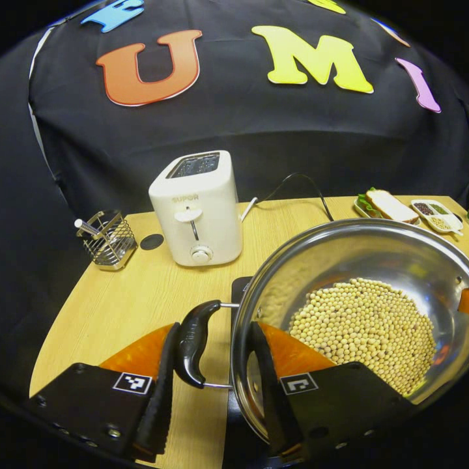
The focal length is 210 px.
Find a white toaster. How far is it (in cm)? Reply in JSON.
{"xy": [194, 199], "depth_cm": 25.5}
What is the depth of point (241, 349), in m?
0.11
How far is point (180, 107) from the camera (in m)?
0.42
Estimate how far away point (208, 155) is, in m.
0.37
